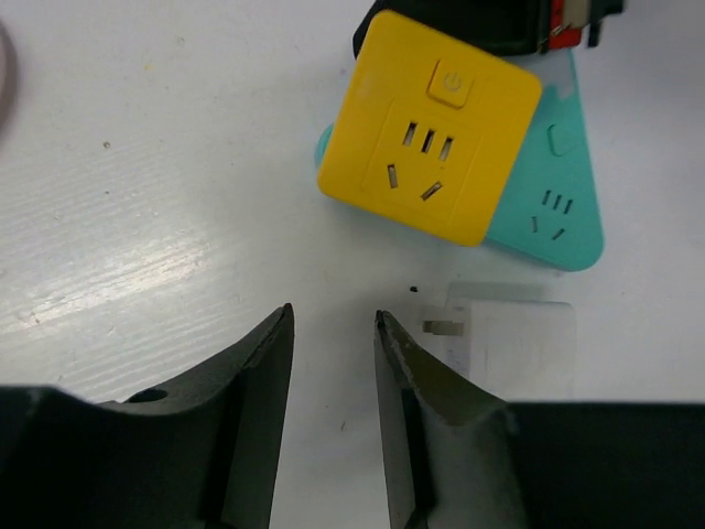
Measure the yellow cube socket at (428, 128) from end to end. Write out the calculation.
Physical size ≈ 5.8 cm
Edges: (394, 218), (462, 42)
Apparent size = sqrt((462 - 394)^2 + (218 - 42)^2) = 189 px
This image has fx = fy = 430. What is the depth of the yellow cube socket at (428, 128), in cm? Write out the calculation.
Distance from the camera = focal length * physical size / apparent size = 430 * 5.8 / 189 = 13.2 cm
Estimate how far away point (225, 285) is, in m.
0.211
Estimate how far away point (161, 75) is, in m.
0.211
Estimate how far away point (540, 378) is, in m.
0.222
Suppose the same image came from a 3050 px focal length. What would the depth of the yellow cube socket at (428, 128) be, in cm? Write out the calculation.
Distance from the camera = focal length * physical size / apparent size = 3050 * 5.8 / 189 = 93.6 cm
